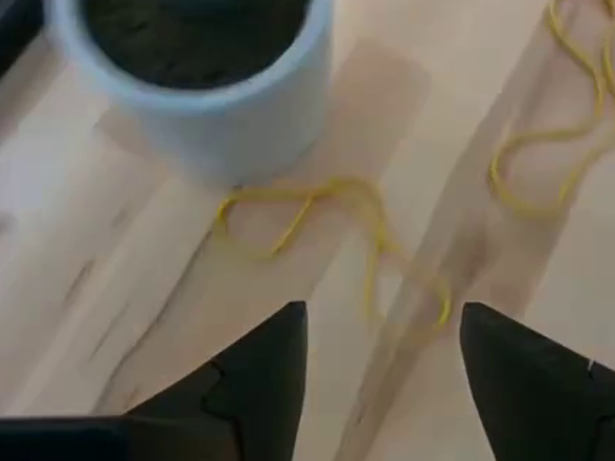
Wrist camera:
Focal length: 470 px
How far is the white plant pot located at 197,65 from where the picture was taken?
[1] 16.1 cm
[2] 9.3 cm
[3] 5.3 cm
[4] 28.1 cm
1

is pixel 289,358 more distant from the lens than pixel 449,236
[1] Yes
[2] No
2

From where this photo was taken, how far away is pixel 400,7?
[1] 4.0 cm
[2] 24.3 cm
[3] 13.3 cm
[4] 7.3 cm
2

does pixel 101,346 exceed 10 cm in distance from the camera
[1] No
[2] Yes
2

